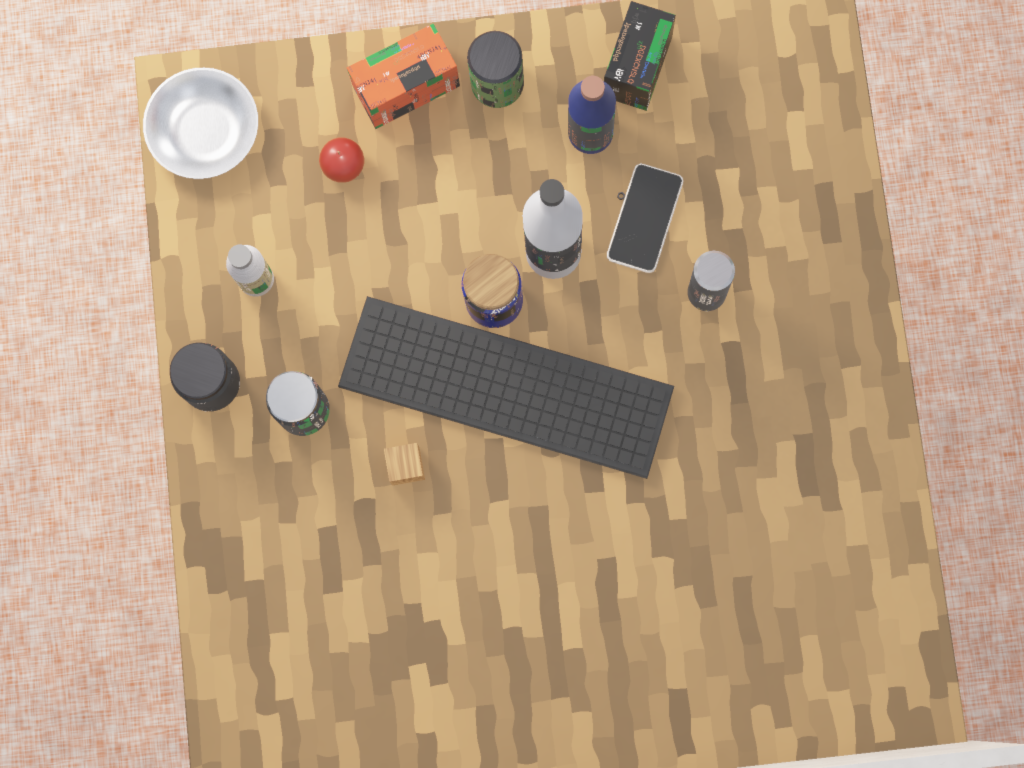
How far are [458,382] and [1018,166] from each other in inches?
48.83

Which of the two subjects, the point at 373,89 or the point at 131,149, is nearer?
the point at 373,89

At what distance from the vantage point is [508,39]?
2.480 meters

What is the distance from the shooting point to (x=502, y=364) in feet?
8.194

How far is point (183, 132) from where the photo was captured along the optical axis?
2581 millimetres

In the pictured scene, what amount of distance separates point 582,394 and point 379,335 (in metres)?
0.285

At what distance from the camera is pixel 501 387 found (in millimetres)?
2492

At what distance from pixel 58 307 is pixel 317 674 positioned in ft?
3.475

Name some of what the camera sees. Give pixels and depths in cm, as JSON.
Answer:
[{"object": "bowl", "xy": [200, 123], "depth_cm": 258.2}, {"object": "block", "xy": [404, 464], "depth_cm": 245.0}]

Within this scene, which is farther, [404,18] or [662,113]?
[404,18]

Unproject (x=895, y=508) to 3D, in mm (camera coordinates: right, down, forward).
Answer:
(509, 165, 2466)

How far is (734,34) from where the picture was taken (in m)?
2.587

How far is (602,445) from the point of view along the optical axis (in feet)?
8.119

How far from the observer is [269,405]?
240.0 cm

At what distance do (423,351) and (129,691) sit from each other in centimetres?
96.0

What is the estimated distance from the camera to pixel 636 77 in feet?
8.173

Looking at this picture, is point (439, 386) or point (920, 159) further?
point (920, 159)

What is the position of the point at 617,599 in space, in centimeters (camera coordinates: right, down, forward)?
(13.9, 28.5, 245.6)
